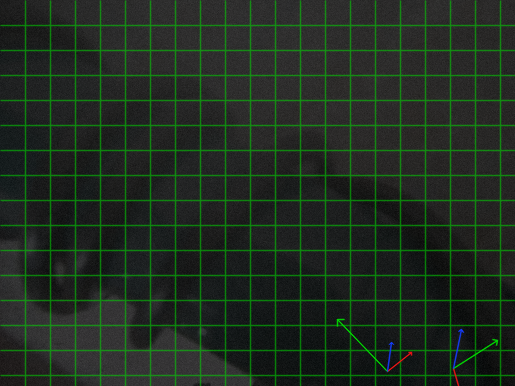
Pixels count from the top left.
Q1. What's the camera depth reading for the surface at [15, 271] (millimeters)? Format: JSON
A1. {"value_mm": 155}

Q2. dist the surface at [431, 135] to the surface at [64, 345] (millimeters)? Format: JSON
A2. {"value_mm": 154}

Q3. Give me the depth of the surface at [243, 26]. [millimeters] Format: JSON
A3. {"value_mm": 88}

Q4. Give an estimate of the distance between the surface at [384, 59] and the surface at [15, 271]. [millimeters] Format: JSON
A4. {"value_mm": 154}

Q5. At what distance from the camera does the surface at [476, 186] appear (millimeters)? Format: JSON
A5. {"value_mm": 78}

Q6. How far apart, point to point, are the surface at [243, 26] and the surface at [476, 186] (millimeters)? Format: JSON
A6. {"value_mm": 62}

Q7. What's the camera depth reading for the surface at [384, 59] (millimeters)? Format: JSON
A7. {"value_mm": 78}

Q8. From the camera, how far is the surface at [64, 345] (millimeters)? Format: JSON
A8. {"value_mm": 156}

